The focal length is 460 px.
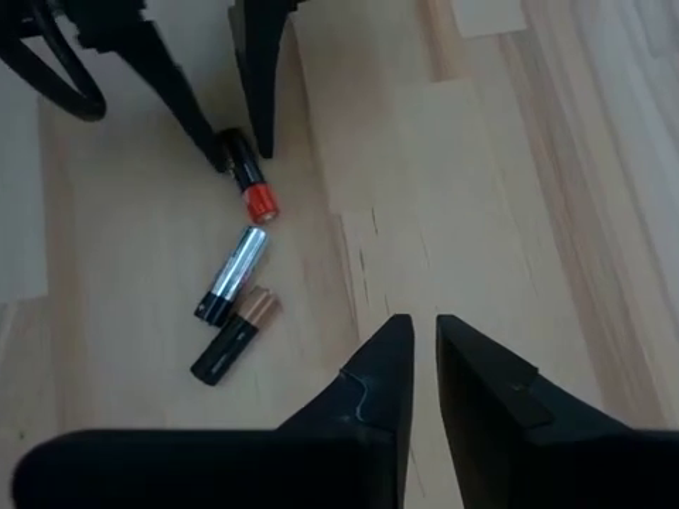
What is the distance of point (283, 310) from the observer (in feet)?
0.734

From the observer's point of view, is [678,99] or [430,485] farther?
[678,99]

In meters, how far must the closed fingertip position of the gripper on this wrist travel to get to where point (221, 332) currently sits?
0.126

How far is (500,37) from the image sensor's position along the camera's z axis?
0.850 feet

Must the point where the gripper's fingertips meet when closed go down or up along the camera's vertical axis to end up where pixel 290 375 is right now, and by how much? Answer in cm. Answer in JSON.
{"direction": "down", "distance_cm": 3.7}

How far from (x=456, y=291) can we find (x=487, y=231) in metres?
0.036

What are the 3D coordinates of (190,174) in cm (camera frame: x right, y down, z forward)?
(-7.5, -4.1, 24.0)

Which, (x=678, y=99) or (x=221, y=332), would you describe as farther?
(x=678, y=99)

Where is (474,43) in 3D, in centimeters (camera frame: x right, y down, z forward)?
(7.8, -12.1, 25.8)

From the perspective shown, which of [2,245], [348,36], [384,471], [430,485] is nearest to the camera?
[384,471]

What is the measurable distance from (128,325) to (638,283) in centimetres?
25.4

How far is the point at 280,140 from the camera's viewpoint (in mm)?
244

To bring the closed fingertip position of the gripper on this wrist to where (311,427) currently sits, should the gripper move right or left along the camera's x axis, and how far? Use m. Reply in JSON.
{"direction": "left", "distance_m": 0.023}

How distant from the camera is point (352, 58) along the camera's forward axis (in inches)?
10.06

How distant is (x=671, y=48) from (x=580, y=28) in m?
0.056

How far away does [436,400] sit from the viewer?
0.698ft

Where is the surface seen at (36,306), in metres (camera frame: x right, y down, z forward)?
(-0.142, 0.024, 0.225)

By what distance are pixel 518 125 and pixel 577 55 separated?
0.200 ft

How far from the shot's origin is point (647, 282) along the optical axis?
0.225m

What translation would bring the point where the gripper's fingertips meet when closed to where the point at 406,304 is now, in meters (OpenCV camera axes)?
(0.014, 0.005, 0.116)

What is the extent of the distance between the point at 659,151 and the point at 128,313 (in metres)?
0.291

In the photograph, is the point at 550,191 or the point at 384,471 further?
the point at 550,191

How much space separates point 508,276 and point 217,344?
0.144 meters

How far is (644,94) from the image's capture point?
25.0 centimetres

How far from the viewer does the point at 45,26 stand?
18.3 cm

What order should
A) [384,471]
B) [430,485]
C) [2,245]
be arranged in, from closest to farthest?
1. [384,471]
2. [430,485]
3. [2,245]

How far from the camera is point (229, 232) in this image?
0.233 m
